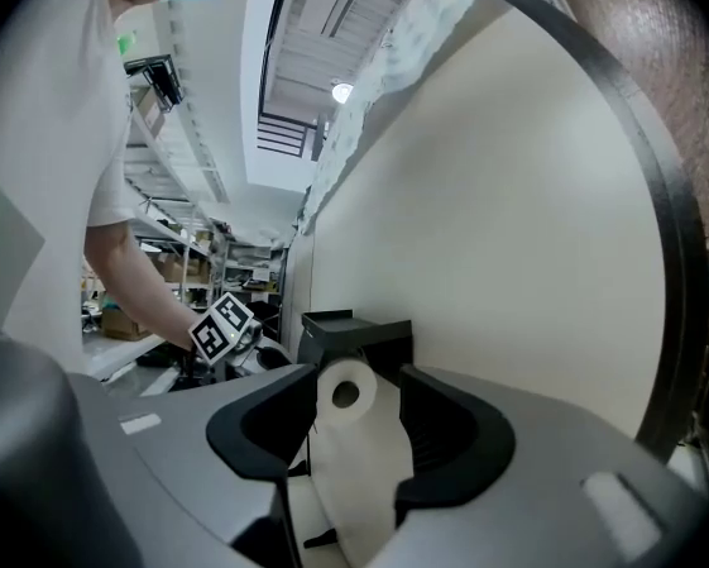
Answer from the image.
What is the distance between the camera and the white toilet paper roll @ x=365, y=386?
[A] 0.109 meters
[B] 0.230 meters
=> [B]
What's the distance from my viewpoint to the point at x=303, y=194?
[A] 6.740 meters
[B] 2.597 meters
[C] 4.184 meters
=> [B]
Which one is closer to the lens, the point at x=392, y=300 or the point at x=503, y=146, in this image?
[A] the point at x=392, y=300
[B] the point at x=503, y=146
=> [B]
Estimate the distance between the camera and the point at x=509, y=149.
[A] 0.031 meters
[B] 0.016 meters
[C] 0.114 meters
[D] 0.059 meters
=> [C]
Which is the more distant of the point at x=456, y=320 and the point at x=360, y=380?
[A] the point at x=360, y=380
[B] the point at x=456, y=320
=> [A]
